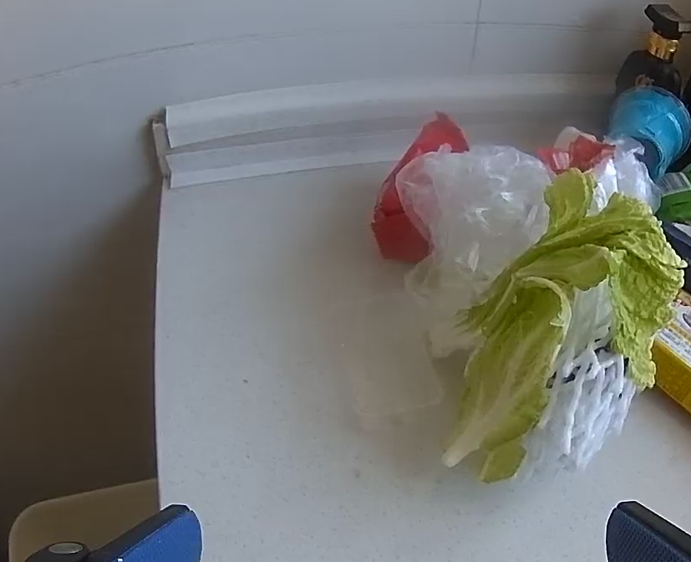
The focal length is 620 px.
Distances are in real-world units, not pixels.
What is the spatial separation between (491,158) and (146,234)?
0.343m

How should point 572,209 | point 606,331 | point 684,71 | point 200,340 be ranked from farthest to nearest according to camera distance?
point 684,71
point 200,340
point 572,209
point 606,331

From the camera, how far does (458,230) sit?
1.161ft

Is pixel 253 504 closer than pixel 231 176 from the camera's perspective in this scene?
Yes

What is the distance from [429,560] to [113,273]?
0.425 meters

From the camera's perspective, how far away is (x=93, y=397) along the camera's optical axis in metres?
0.712

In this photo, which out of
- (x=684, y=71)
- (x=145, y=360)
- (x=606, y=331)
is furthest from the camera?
(x=145, y=360)

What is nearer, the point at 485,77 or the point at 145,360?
the point at 485,77

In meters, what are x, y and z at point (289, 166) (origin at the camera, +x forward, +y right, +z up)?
(0.513, -0.047, 0.096)

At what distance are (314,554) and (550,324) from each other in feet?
0.547

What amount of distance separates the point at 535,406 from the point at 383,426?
3.77 inches

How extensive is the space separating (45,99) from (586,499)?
0.479 meters

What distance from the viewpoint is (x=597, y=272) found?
274 millimetres

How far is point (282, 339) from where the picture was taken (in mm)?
392

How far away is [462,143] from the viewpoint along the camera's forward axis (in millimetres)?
439

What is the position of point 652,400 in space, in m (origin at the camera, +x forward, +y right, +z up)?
(0.357, 0.195, -0.072)

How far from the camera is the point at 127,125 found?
47.8 cm

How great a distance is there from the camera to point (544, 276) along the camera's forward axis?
300 millimetres

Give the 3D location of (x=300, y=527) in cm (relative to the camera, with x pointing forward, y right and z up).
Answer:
(30.8, -2.5, -12.8)

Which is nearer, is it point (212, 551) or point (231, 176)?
point (212, 551)

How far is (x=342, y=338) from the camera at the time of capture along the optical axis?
15.48 inches

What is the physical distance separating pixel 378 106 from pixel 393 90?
0.70 inches

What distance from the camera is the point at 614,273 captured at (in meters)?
0.266
